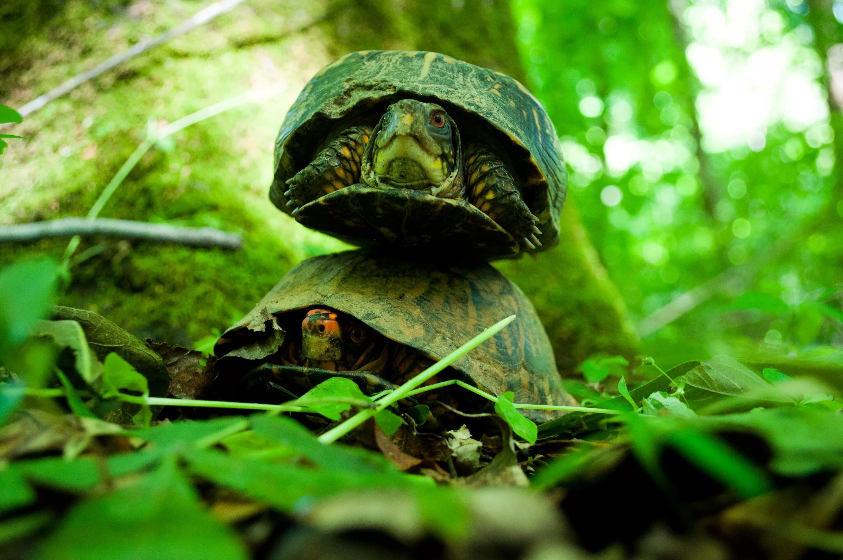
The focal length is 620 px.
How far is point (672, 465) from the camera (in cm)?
15.0
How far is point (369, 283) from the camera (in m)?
0.289
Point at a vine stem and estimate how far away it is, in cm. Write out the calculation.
Location: (413, 383)
Opposite edges: (322, 442), (514, 315)
Size in pixels = sqrt((514 - 322)^2 + (442 - 315)^2) = 230 px
Actual size: about 7.4 cm
Depth = focal length * actual size / size in pixels = 620 * 7.4 / 230 = 19.9 cm
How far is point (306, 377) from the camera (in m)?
0.253
